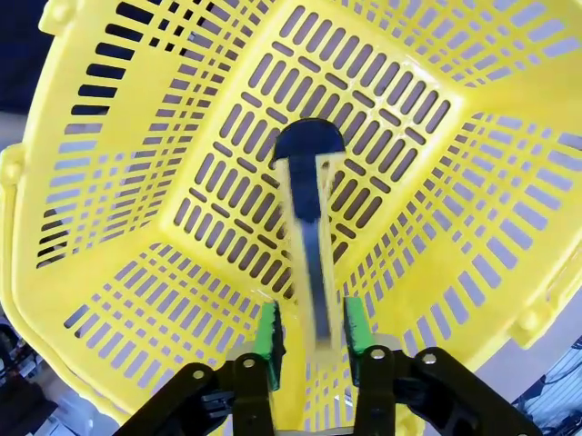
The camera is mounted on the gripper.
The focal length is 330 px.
Question: depth from camera for the surface at (330, 415)
A) 199mm B) 101mm
Answer: A

Question: What's the camera depth reading for the surface at (501, 35)?
A) 288mm B) 136mm C) 65mm
Answer: B

Question: Looking at this photo, what's the depth of the surface at (47, 402)?
A) 673mm B) 186mm C) 1279mm D) 354mm
Answer: C

